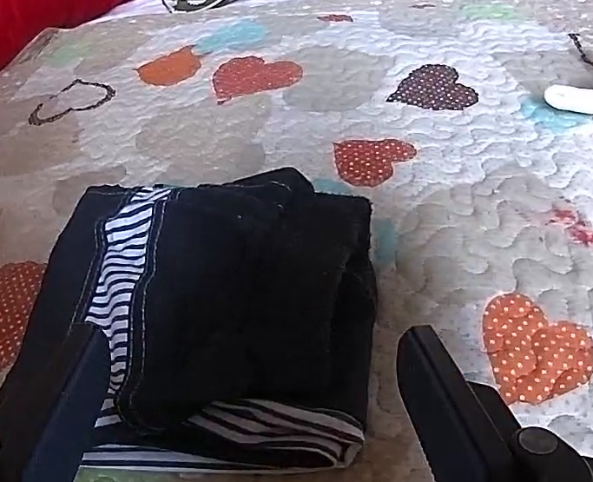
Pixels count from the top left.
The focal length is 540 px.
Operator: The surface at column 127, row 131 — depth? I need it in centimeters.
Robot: 45.2
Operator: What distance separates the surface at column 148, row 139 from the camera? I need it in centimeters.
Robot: 43.0
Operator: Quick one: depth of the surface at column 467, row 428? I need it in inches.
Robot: 3.2
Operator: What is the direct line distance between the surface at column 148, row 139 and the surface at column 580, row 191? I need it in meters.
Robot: 0.333
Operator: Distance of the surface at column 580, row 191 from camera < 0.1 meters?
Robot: No.
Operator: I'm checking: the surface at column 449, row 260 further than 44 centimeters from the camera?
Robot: No.
